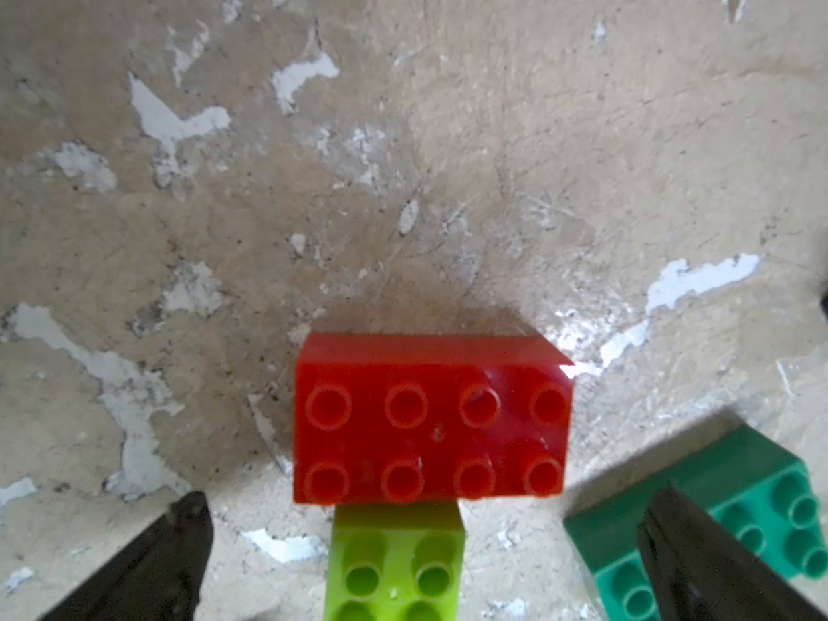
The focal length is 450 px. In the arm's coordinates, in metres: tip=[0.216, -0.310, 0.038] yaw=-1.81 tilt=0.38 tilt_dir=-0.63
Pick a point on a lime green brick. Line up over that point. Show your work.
Lime green brick: at (396, 545)
Spot straight below the gripper: (434, 501)
Gap right in the picture ≈ -0.010 m
Gap up in the picture ≈ -0.012 m
Picture right, in the arm's axes = (cos(yaw), sin(yaw)) = (cos(-1.81), sin(-1.81)) = (-0.237, -0.972)
Picture up, in the arm's axes = (-sin(yaw), cos(yaw)) = (0.972, -0.237)
Move = gap right × picture right + gap up × picture up = -0.010 × (-0.237, -0.972) + (-0.012) × (0.972, -0.237) = (-0.009, 0.013) m
Goal = tip + move = (0.216, -0.310) + (-0.009, 0.013) = (0.207, -0.297) m
Length of the move = √((-0.009)² + 0.013²) = 0.016 m
Lined up before moving (within 0.02 m)? 0.016 < 0.02, so yes
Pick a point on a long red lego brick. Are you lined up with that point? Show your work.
Long red lego brick: at (427, 416)
Spot straight below the gripper: (434, 501)
Gap right in the picture ≈ -0.002 m
Gap up in the picture ≈ 0.018 m
Picture right, in the arm's axes = (cos(yaw), sin(yaw)) = (cos(-1.81), sin(-1.81)) = (-0.237, -0.972)
Picture up, in the arm's axes = (-sin(yaw), cos(yaw)) = (0.972, -0.237)
Move = gap right × picture right + gap up × picture up = -0.002 × (-0.237, -0.972) + 0.018 × (0.972, -0.237) = (0.018, -0.002) m
Goal = tip + move = (0.216, -0.310) + (0.018, -0.002) = (0.234, -0.312) m
Length of the move = √(0.018² + (-0.002)²) = 0.018 m
Lined up (within 0.02 m)? 0.018 < 0.02, so yes
